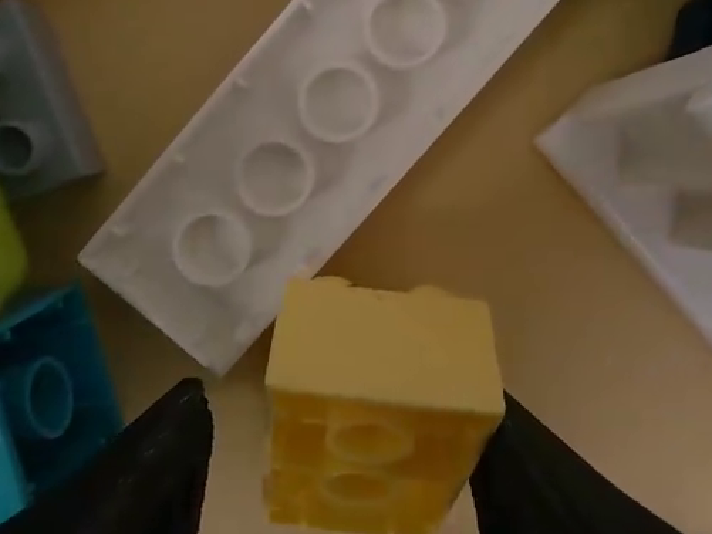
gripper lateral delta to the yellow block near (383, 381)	6 mm right
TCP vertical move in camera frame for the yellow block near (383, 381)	up
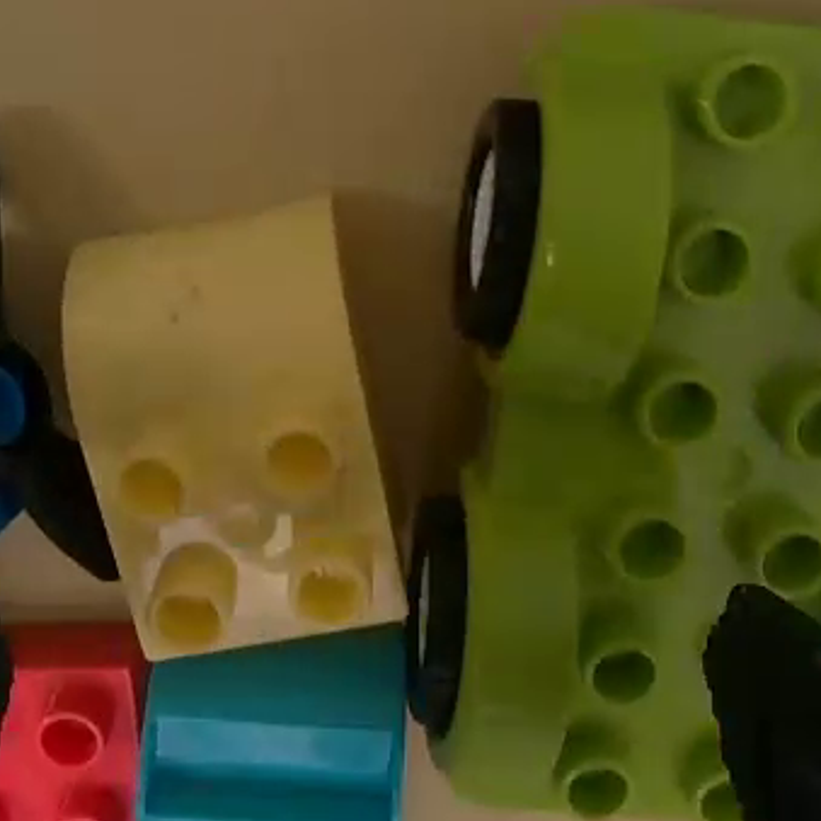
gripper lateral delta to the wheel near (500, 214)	14 mm right
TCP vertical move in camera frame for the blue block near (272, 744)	down
